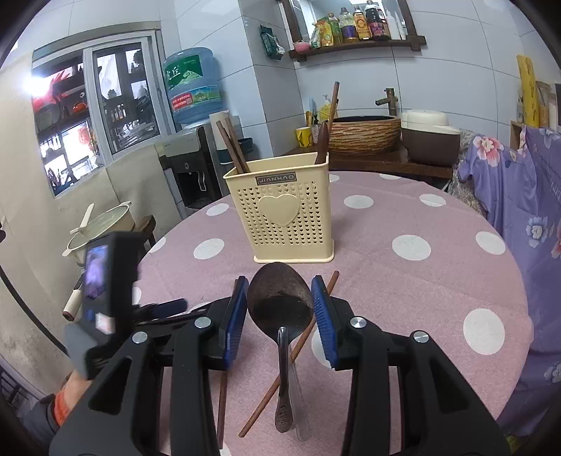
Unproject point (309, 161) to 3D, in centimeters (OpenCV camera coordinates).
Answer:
(4.4, -9.8, 31.1)

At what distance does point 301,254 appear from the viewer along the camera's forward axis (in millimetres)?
332

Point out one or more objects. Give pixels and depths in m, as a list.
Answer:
- metal spoon [281, 298]: 0.109 m
- cream utensil holder [281, 207]: 0.290 m

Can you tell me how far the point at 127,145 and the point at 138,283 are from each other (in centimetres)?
91.9

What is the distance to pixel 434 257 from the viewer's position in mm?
272

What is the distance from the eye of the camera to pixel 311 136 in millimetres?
1109

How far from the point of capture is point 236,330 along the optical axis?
8.5cm

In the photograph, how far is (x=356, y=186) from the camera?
55.2 cm

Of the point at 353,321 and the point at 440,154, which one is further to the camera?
the point at 440,154

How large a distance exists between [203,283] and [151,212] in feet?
2.848

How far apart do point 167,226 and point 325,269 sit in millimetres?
1039

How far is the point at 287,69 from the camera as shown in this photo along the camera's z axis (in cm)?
98.9

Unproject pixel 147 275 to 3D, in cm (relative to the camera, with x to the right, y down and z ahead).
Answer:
(-27.6, 10.2, 38.2)

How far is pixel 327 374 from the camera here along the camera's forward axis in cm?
17.8

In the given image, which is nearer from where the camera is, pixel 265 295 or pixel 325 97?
pixel 265 295

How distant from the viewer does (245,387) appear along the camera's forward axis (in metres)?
0.179

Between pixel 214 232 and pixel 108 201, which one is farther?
pixel 108 201

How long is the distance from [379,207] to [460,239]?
0.194 meters
